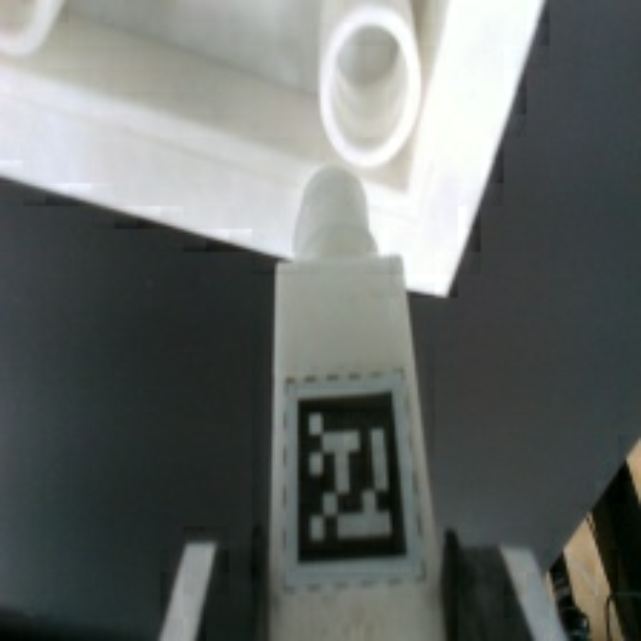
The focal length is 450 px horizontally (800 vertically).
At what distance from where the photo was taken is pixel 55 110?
15.2 centimetres

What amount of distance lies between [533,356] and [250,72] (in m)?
0.167

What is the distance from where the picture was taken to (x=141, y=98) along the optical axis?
0.503 ft

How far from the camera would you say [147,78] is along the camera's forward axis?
15.7cm

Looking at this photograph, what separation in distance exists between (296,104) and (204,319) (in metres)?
0.091

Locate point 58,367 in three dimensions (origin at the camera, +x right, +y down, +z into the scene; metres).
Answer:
(-0.145, 0.016, 0.247)

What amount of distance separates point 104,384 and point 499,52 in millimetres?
219

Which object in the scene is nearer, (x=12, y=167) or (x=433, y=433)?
(x=12, y=167)

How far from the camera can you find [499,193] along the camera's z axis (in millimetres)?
198

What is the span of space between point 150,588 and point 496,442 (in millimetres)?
266

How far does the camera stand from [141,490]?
11.70 inches

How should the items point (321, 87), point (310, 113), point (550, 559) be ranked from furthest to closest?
1. point (550, 559)
2. point (310, 113)
3. point (321, 87)

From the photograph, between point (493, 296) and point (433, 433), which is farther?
point (433, 433)

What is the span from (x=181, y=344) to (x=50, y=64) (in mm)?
105

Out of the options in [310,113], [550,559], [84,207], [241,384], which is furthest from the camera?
[550,559]

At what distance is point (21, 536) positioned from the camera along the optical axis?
32.4 centimetres

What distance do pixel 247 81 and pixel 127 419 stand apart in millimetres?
154

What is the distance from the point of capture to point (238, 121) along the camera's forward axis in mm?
159

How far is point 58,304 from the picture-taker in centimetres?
22.7

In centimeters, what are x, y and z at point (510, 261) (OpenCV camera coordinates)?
(8.7, -1.4, 21.3)

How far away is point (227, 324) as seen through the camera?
0.232m

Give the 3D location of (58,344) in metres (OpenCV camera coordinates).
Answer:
(-0.140, 0.009, 0.239)

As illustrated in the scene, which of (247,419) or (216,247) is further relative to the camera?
(247,419)
